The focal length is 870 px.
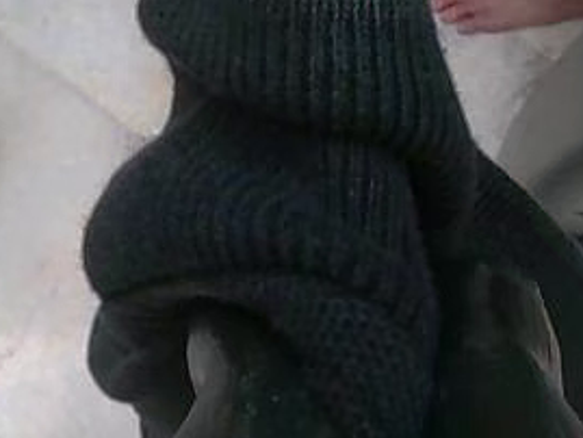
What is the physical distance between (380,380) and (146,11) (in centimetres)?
5.4

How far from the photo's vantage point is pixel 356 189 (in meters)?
0.077

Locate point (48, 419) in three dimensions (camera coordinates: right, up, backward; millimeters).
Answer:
(-223, -185, -785)

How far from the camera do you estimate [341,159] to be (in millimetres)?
78

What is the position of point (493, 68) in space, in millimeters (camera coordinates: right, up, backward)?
(212, 156, -922)

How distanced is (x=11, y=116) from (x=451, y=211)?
85.8 centimetres

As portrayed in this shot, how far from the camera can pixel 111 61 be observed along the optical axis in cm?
90.3

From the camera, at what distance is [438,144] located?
0.271ft

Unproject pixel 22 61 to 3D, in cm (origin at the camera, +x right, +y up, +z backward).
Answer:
(-27.8, 16.1, -90.4)

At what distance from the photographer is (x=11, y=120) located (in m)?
0.883

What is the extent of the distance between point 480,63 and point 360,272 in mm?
887

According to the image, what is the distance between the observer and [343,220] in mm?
75

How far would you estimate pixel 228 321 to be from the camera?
0.077m

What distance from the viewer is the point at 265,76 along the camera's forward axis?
79mm

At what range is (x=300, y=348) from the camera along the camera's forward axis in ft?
0.228

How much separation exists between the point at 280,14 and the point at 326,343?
0.031 metres
